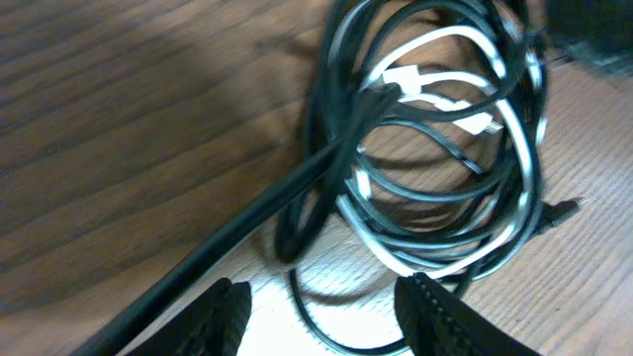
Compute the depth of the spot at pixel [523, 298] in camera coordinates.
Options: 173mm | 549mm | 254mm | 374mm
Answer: 173mm
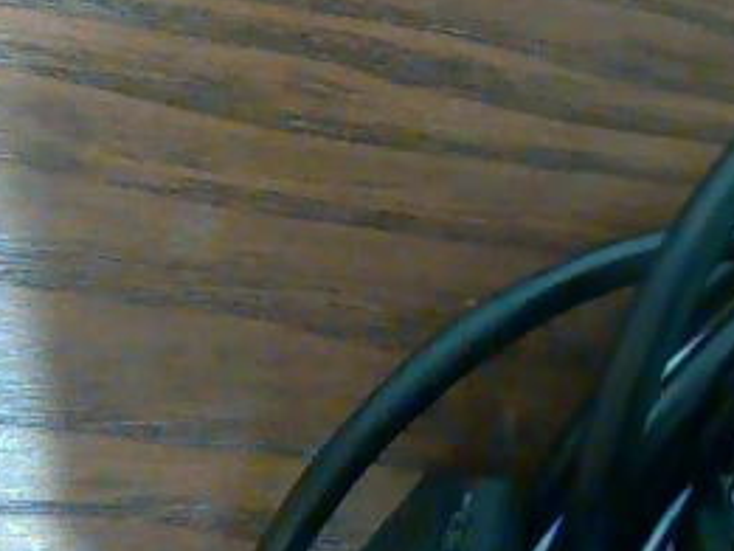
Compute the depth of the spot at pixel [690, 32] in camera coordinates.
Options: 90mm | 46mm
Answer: 90mm
